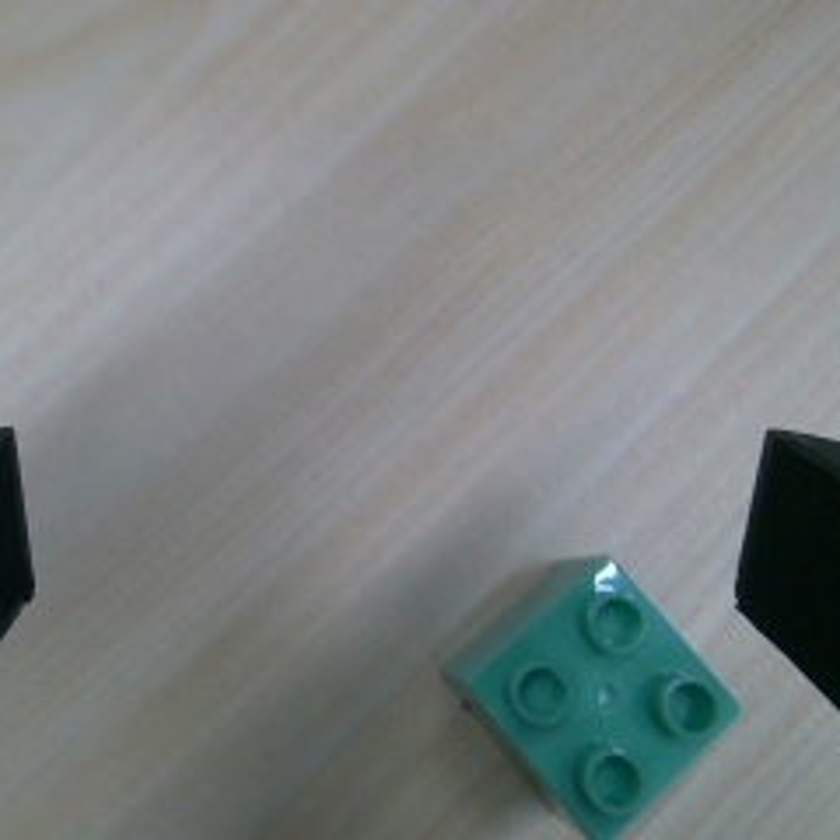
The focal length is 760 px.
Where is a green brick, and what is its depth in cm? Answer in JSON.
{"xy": [603, 708], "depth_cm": 11.6}
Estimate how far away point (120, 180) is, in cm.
15.4
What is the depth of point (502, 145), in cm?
16.0
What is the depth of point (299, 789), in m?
0.129
